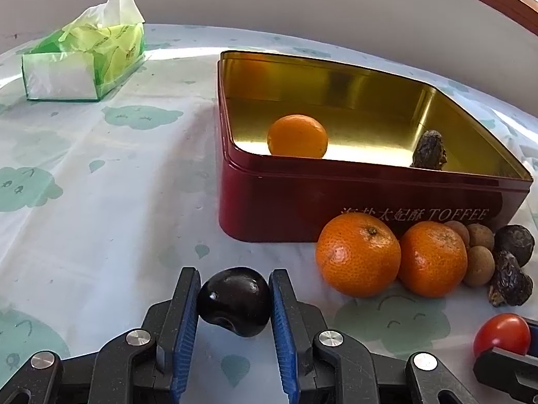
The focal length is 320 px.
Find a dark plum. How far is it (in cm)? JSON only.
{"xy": [234, 302], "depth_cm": 10.7}
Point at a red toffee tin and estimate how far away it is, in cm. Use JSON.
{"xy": [366, 201], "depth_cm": 15.0}
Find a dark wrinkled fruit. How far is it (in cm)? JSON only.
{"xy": [429, 150], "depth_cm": 21.0}
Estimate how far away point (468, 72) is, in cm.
60.8
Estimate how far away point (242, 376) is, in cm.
10.9
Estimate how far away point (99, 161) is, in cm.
20.4
